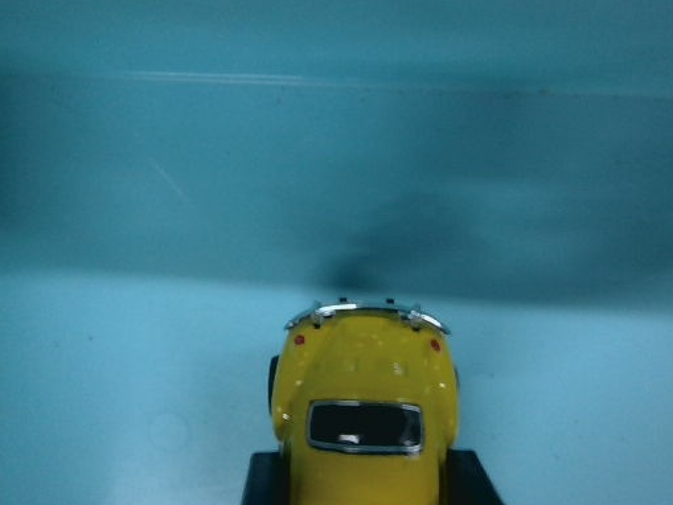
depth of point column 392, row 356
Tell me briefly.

Point column 392, row 356 has a depth from the camera of 14.6 cm.

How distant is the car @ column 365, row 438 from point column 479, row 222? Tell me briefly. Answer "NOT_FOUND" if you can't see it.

The distance separating point column 479, row 222 and the car @ column 365, row 438 is roughly 7.5 cm.

